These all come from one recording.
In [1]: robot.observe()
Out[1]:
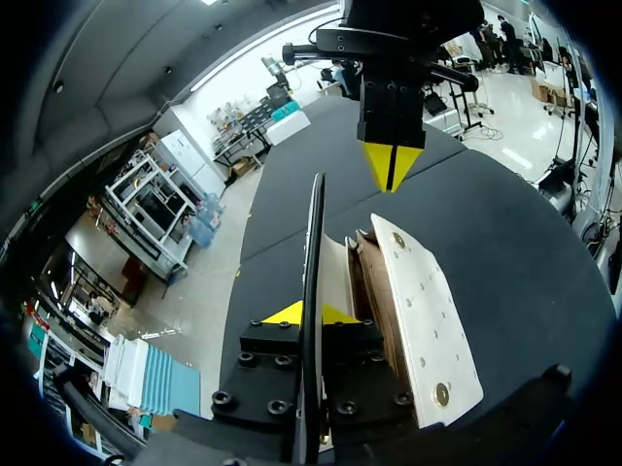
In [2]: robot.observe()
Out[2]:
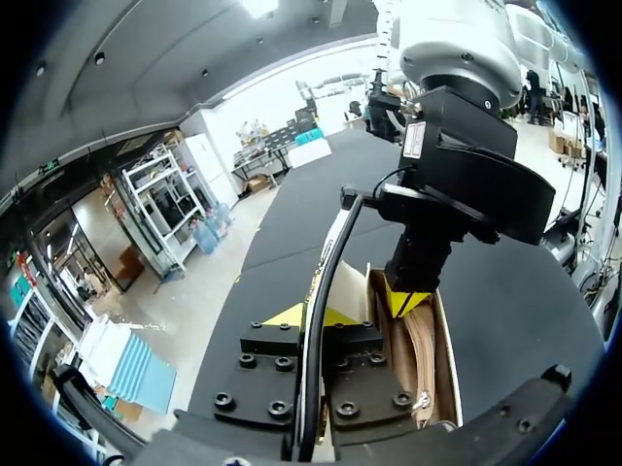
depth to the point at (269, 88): 4.70 meters
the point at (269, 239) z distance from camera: 0.67 meters
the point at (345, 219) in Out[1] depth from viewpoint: 0.44 meters
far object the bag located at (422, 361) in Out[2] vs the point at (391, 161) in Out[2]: the point at (391, 161) in Out[2]
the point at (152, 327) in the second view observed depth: 1.89 meters
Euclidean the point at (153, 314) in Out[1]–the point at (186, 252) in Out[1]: 1.37 meters
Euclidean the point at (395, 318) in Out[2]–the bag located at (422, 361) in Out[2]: 0.07 meters
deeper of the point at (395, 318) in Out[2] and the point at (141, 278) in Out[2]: the point at (141, 278) in Out[2]
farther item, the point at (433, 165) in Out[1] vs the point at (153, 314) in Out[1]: the point at (153, 314) in Out[1]
